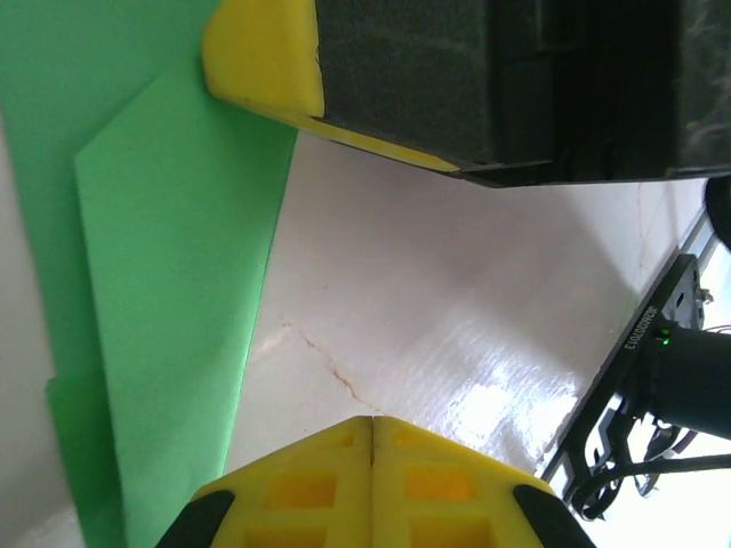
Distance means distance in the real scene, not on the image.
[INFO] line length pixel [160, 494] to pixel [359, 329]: 3 in
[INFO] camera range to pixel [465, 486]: 3 in
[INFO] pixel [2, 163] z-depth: 3 in
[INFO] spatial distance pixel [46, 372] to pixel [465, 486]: 3 in
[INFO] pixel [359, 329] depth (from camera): 6 in
